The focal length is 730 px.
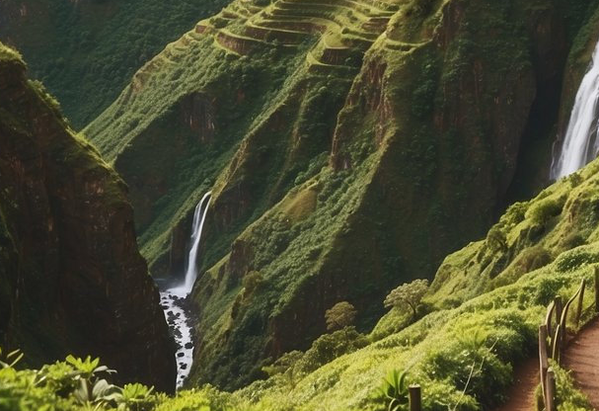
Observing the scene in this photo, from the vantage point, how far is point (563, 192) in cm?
4049

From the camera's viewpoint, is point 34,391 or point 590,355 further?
point 590,355

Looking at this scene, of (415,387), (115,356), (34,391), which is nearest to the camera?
(34,391)

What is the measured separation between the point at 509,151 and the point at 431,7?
16404 mm

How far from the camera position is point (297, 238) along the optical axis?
69.8m

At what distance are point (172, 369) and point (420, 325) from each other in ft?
78.4

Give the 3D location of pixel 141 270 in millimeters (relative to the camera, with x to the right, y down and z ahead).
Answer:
(-8744, 3516, 42012)

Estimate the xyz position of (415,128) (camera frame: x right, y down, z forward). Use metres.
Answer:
(11.23, -7.36, 68.90)

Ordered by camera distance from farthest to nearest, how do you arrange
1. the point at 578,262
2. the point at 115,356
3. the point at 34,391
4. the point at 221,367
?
the point at 221,367
the point at 115,356
the point at 578,262
the point at 34,391

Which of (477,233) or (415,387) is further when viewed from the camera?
(477,233)

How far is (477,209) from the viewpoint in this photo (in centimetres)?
6770

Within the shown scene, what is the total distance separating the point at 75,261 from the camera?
38589 millimetres

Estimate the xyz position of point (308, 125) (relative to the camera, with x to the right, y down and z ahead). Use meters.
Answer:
(1.07, -8.74, 79.13)

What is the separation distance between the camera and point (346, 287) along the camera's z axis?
210 ft

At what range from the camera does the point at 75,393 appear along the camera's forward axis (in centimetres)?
851

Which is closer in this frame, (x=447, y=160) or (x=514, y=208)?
(x=514, y=208)

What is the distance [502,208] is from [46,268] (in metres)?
45.2

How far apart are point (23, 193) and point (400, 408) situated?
2858 cm

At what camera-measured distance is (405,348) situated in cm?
1965

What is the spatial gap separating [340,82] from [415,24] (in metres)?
10.7

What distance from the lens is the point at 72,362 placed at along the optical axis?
367 inches

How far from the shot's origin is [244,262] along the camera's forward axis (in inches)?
2909

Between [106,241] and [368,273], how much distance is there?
30.2 meters
